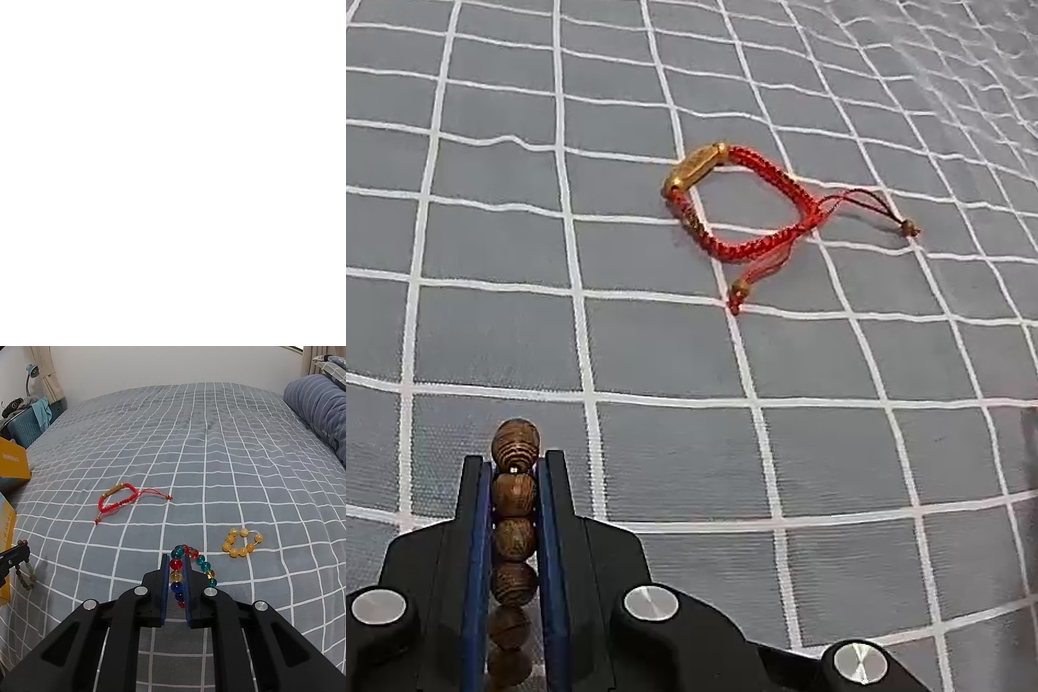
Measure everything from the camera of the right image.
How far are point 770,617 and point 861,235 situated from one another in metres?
0.160

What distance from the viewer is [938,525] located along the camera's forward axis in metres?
0.203

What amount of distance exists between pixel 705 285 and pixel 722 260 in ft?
0.047

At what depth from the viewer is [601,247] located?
8.68 inches

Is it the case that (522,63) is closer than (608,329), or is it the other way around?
(608,329)

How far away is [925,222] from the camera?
0.971 ft

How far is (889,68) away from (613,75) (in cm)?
20.6

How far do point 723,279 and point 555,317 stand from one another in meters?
0.061

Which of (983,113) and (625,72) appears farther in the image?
(983,113)

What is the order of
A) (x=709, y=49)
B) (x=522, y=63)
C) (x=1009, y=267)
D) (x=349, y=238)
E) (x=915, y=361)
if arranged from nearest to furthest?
(x=349, y=238) < (x=915, y=361) < (x=522, y=63) < (x=1009, y=267) < (x=709, y=49)

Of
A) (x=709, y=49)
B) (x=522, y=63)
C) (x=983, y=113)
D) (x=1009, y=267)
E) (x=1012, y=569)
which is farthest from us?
(x=983, y=113)

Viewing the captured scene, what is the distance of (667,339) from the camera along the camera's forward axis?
205 millimetres

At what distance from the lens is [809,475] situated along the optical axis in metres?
0.195

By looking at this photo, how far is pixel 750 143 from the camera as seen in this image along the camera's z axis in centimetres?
28.7

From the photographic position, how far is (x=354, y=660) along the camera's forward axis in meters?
0.058

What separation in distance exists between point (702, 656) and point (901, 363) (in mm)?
183

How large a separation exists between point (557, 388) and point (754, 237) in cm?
10.1

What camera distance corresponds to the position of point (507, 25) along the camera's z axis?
289 millimetres

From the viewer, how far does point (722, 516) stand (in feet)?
0.590

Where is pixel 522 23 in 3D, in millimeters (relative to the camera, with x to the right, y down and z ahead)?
(-76, -158, 295)

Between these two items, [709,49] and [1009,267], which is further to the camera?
[709,49]

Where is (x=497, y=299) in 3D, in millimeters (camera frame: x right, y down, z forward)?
(-57, -14, 194)

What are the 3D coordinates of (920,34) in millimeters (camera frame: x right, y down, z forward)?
(191, -232, 465)
